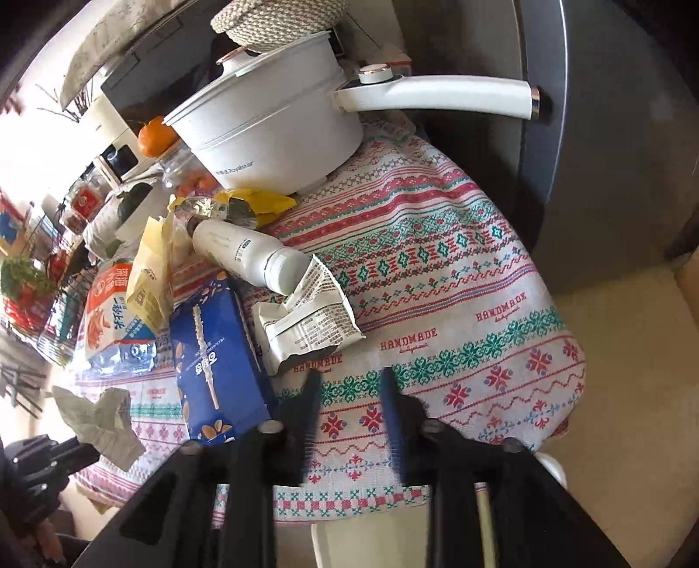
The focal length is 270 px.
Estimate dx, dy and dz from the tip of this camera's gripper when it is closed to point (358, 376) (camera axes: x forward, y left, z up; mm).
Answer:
(53, -4, -11)

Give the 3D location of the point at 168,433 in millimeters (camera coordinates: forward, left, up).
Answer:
(209, 189, -131)

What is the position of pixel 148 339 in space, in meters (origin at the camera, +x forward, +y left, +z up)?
(0.240, 0.230, -0.036)

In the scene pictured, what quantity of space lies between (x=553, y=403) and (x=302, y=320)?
0.179 m

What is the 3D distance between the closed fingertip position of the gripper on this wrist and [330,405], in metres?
0.061

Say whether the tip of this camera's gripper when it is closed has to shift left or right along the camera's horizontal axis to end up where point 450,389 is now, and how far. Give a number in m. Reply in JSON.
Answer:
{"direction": "right", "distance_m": 0.061}

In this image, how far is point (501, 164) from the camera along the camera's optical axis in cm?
30.3

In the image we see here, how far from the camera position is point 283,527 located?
0.502 ft

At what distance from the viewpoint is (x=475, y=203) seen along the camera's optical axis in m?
0.221

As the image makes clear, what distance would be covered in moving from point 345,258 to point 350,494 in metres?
0.187

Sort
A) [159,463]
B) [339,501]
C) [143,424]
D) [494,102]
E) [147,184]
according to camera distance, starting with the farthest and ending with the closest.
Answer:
[147,184]
[143,424]
[159,463]
[494,102]
[339,501]

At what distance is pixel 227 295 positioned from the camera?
0.758ft

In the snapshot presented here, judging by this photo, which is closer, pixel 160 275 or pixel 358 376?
pixel 358 376

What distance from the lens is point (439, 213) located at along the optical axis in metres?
0.226

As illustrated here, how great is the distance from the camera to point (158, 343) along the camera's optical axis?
27.6 centimetres

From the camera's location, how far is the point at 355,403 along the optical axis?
0.174 metres

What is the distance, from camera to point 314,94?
0.680ft

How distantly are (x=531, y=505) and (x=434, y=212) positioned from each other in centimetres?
23.4

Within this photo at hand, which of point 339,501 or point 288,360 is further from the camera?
point 288,360

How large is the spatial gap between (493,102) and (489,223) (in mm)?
118

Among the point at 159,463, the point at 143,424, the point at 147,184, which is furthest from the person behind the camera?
the point at 147,184

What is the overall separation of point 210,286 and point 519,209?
15.53 inches

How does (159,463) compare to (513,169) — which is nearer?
(159,463)

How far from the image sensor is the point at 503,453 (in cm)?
6.2

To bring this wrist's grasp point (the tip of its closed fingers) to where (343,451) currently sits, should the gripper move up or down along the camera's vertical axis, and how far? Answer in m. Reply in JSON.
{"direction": "down", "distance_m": 0.058}

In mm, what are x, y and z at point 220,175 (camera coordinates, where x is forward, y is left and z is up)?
(271, 159, 161)

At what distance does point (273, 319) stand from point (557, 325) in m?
0.212
